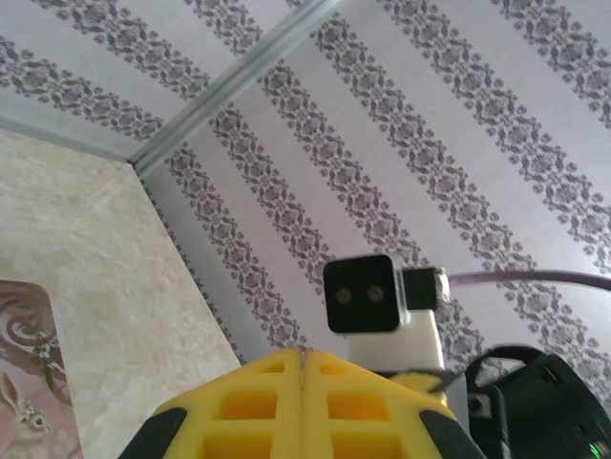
Question: Compute the depth of the surface at (x=562, y=68) in camera coordinates. [cm] Answer in JSON.
Answer: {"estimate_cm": 59.7}

Question: Compute the depth of the surface at (x=162, y=313) in camera coordinates. [cm] Answer in JSON.
Answer: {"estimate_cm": 58.3}

Question: Compute the depth of the surface at (x=158, y=133) in camera coordinates. [cm] Answer in JSON.
Answer: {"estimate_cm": 79.7}

Question: Compute the depth of the surface at (x=20, y=27) in camera coordinates. [cm] Answer in JSON.
Answer: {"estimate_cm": 47.8}

